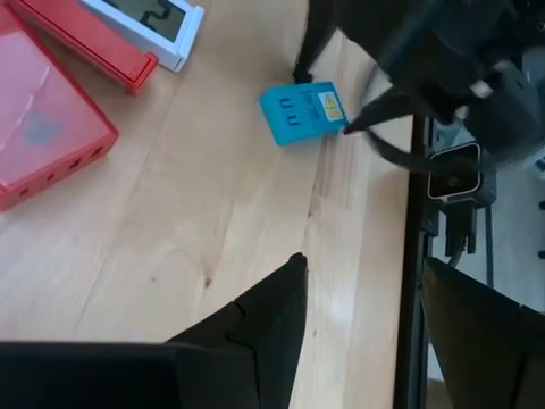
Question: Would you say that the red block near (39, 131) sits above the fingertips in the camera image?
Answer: Yes.

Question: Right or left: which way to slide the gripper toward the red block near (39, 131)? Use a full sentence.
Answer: Horizontally, the red block near (39, 131) is offset from the gripper to the left.

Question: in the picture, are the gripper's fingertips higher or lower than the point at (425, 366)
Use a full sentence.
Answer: The gripper's fingertips are higher in the picture.

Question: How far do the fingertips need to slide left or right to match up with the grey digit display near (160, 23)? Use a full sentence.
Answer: The TCP must translate sideways to align with the grey digit display near (160, 23), by 94mm left.

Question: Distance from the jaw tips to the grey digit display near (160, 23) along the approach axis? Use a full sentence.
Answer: Ignoring sideways offset, the grey digit display near (160, 23) is ahead of the fingertips along the approach axis by 103mm.

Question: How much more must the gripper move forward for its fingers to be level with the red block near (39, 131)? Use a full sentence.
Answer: Along the tool axis, the red block near (39, 131) sits beyond the tool tip by 29mm.

